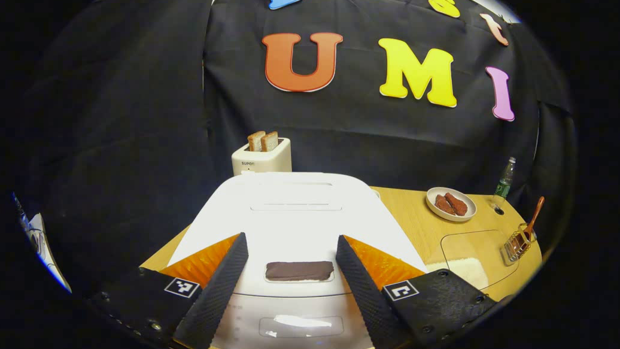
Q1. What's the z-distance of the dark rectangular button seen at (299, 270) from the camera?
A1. 138 millimeters.

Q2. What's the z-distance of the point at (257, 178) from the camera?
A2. 291 millimeters.

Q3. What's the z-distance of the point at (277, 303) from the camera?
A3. 104 millimeters.

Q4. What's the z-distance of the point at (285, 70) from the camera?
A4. 623 millimeters.

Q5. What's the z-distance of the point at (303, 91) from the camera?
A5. 654 millimeters.

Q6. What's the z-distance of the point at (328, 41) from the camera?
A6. 558 millimeters.

